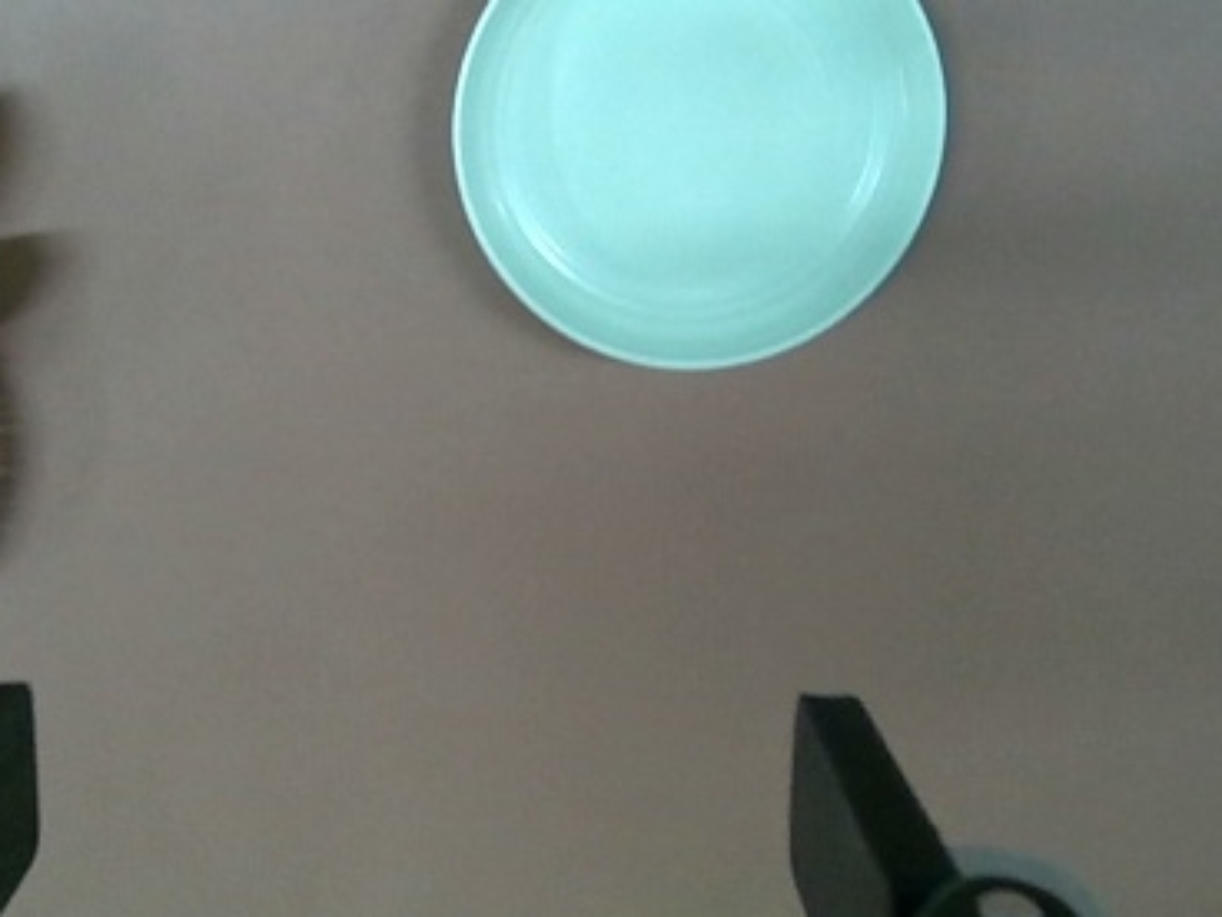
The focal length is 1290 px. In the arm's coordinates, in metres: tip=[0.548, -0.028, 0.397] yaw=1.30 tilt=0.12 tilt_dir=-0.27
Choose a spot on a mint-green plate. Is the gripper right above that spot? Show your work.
Mint-green plate: pixel (698, 117)
Going straight down, the gripper lands at: (473, 229)
Offset right in the image: about 0.096 m
Offset up in the image: about 0.046 m
Image right, in the arm's axes = (cos(yaw), sin(yaw)) = (cos(1.30), sin(1.30)) = (0.267, 0.964)
Image up, in the arm's axes = (-sin(yaw), cos(yaw)) = (-0.964, 0.267)
Move = offset right * image right + offset up * image up = 0.096 * (0.267, 0.964) + 0.046 * (-0.964, 0.267) = (-0.019, 0.105) m
Target = tip + move = (0.548, -0.028) + (-0.019, 0.105) = (0.529, 0.077) m
Distance to move = sqrt((-0.019)^2 + 0.105^2) = 0.107 m
Lined up (within 0.02 m)? 0.107 >= 0.02, so no
